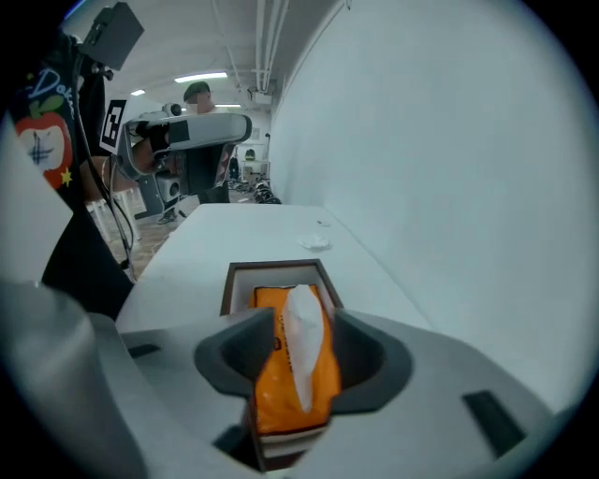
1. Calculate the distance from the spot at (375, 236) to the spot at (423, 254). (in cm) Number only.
17.4
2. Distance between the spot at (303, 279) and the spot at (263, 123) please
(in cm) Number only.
672.4
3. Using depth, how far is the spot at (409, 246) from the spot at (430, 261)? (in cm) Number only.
7.1
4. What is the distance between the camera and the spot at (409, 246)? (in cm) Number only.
32.3
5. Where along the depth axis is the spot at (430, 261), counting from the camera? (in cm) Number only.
26.3
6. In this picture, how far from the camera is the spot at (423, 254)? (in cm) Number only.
28.3
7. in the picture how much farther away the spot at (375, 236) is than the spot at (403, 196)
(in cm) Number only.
11.2
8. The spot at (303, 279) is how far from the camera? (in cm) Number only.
22.2
